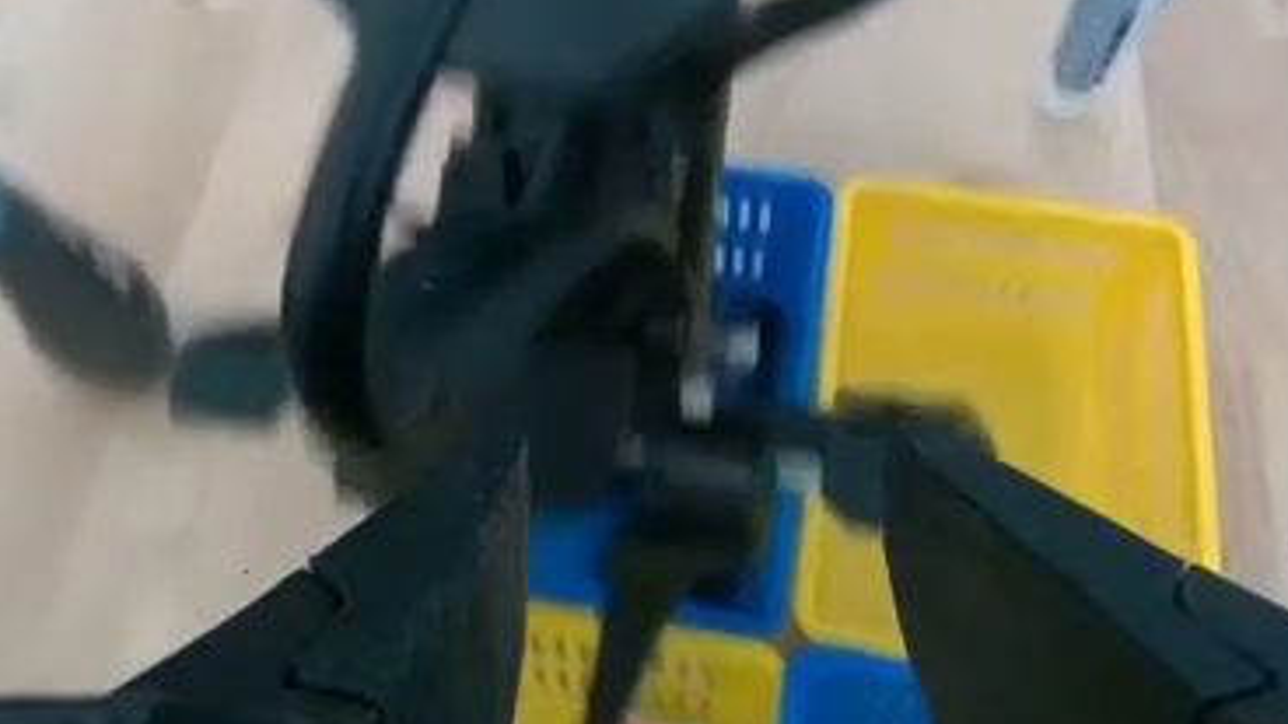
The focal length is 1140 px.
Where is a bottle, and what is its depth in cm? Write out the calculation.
Position in the image: (82, 292)
Edges: (21, 324), (83, 231)
Size in the image = sqrt((83 - 21)**2 + (324 - 231)**2) = 112 px
Actual size ~ 3.5 cm
Depth = focal length * actual size / size in the image = 1140 * 3.5 / 112 = 35.6 cm
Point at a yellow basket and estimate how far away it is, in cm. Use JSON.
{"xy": [1016, 302], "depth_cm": 39.6}
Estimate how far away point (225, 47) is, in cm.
49.5
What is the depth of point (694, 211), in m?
0.236
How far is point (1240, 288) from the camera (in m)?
0.412
